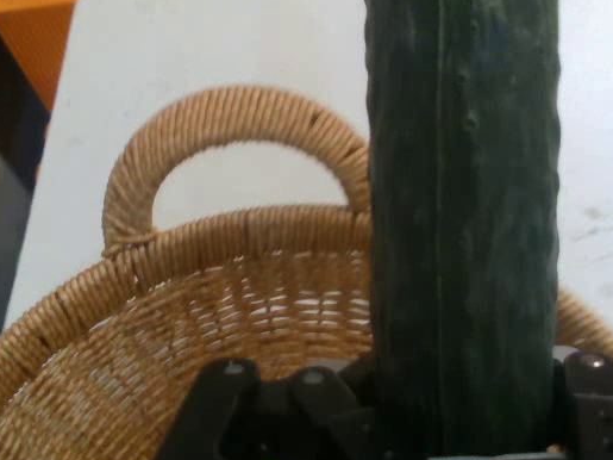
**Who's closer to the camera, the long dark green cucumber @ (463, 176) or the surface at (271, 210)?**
The long dark green cucumber @ (463, 176).

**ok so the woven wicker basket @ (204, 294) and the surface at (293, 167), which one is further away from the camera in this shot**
The surface at (293, 167).

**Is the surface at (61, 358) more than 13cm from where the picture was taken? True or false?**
True.

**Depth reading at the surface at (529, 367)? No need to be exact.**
12cm.

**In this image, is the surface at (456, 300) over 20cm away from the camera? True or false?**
False.

